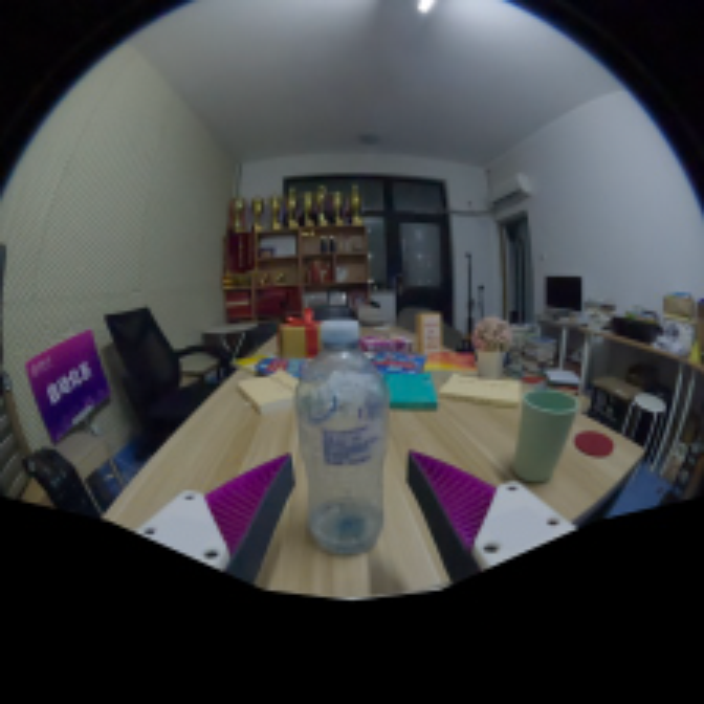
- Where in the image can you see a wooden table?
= (221, 441)
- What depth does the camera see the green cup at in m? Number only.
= 0.25
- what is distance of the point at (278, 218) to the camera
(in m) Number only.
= 3.18
